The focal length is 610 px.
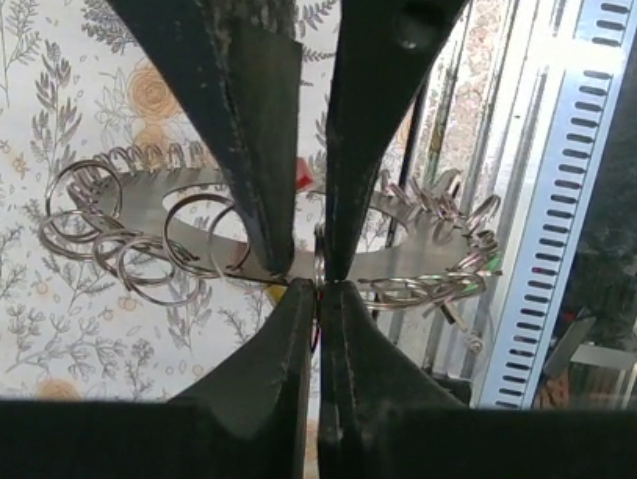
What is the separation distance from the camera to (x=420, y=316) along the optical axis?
456 mm

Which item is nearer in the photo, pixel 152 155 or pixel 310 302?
pixel 310 302

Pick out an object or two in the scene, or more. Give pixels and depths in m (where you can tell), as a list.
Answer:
- keyring [140, 212]
- slotted white rail [576, 140]: 0.415 m
- red key [316, 332]

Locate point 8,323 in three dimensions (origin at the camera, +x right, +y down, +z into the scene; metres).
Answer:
(-0.243, 0.065, 0.481)

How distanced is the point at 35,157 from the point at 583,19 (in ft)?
1.300

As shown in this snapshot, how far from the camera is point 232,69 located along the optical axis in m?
0.096

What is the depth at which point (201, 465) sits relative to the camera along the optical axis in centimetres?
3.6

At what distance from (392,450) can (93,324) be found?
48.1 centimetres

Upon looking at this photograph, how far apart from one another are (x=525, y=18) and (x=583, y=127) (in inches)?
3.35

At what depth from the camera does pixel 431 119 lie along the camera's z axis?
418mm

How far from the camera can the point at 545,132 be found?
0.415m

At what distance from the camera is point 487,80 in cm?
40.9

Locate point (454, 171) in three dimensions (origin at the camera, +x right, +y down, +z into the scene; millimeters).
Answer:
(94, -47, 419)

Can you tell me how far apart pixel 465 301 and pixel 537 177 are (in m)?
0.103

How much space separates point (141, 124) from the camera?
0.433 meters

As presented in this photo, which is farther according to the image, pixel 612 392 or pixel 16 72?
pixel 612 392

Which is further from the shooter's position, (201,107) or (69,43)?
(69,43)

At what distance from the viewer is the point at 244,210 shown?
0.418 ft
